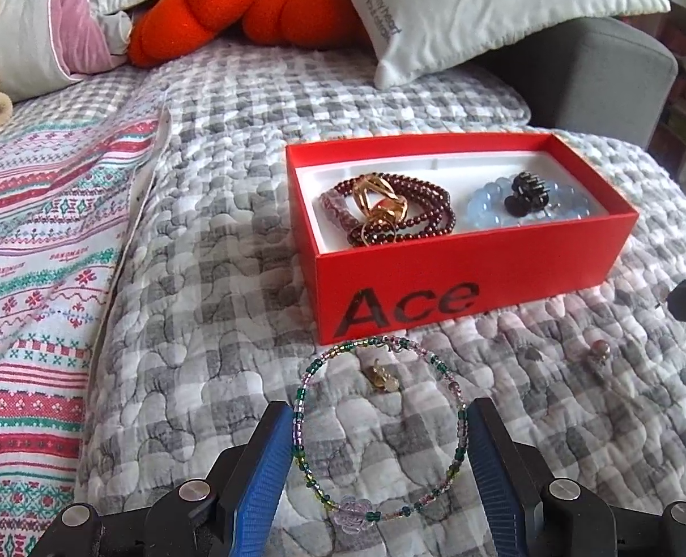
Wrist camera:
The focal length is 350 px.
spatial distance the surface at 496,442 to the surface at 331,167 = 7.1 in
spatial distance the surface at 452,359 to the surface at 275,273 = 4.2 in
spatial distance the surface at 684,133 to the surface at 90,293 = 64.3 in
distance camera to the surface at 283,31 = 22.9 in
